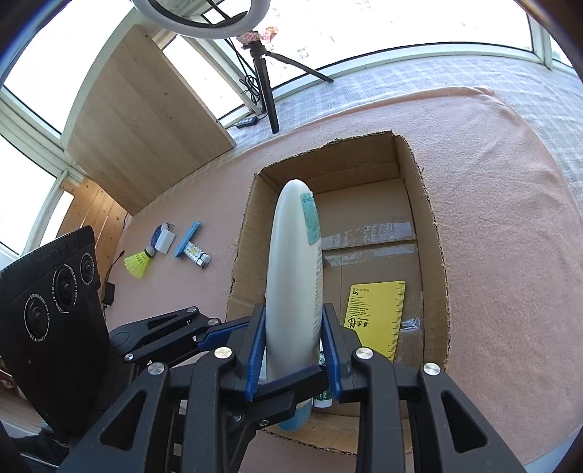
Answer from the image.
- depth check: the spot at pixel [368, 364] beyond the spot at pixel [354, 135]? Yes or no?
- No
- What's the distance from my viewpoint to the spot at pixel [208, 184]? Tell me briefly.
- Depth: 43.6 cm.
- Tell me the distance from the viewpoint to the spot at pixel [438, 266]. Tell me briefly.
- It's 12.5 cm away.
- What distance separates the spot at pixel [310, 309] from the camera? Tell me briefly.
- It's about 9.3 cm away.
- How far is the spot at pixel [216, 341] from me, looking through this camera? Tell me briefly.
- That's 12.1 cm.
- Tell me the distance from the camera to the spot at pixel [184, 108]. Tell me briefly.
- It's roughly 36.8 cm from the lens.
